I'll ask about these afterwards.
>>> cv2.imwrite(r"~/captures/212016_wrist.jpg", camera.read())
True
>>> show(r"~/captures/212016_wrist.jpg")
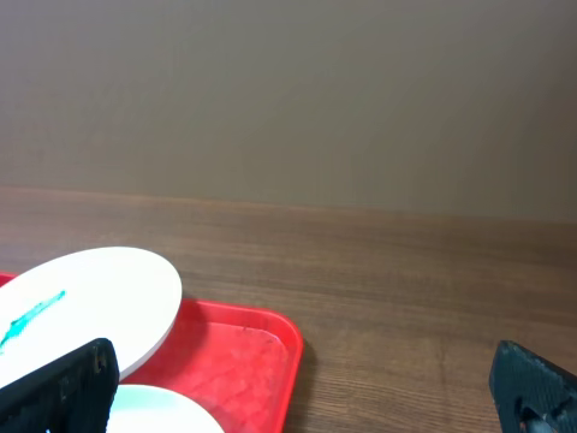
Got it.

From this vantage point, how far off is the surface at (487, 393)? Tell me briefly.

Depth: 0.298 m.

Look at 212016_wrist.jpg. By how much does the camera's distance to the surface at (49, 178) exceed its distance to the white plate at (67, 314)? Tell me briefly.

Roughly 0.325 m farther from the camera.

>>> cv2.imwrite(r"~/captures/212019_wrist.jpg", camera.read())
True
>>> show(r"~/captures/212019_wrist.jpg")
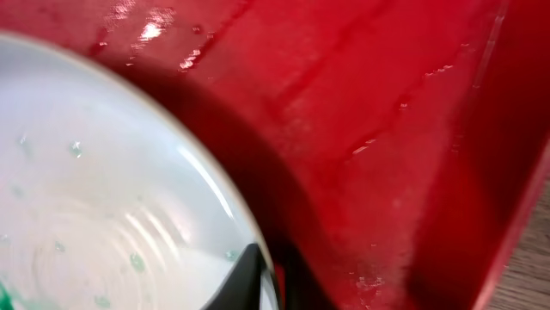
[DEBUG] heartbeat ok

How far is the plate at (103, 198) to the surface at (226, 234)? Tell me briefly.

I get 0.050 m.

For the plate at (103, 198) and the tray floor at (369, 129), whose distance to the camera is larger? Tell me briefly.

The plate.

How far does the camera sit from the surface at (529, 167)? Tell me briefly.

Close to 0.065 m.

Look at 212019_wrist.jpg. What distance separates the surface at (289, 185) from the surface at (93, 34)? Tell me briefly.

Somewhere around 0.079 m.

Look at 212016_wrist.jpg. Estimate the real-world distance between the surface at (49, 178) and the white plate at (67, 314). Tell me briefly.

Roughly 0.420 m in a straight line.

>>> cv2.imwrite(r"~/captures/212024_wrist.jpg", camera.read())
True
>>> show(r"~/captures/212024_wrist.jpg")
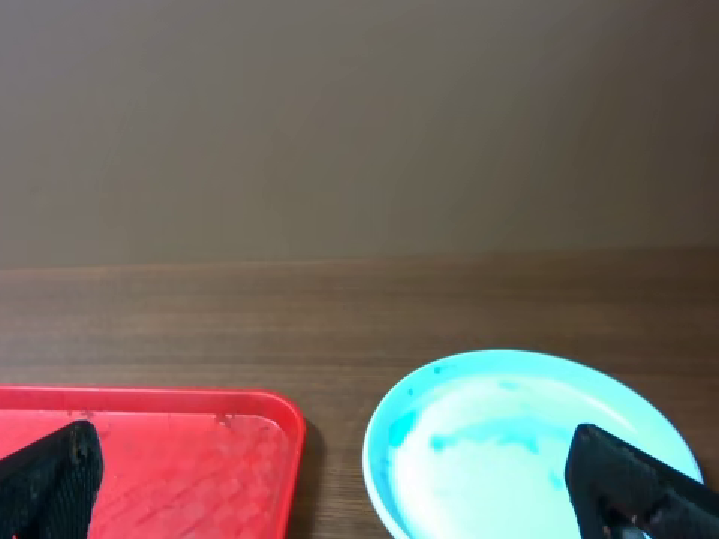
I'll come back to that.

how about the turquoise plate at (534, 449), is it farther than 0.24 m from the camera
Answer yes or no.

yes

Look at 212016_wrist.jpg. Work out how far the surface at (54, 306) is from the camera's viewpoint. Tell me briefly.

That's 0.385 m.

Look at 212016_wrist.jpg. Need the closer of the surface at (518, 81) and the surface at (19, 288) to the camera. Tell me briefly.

The surface at (19, 288) is closest.

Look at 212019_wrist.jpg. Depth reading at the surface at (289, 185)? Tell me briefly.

0.089 m or so.

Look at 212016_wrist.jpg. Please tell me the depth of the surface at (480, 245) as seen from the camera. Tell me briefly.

About 0.505 m.

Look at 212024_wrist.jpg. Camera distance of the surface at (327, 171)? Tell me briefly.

0.577 m.

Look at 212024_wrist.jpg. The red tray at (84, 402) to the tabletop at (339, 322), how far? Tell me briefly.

Looks like 0.234 m.

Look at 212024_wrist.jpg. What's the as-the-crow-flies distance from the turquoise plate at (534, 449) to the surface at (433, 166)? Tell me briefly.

Approximately 0.346 m.

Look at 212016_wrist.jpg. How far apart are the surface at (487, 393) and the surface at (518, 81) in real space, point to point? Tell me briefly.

It's about 0.395 m.

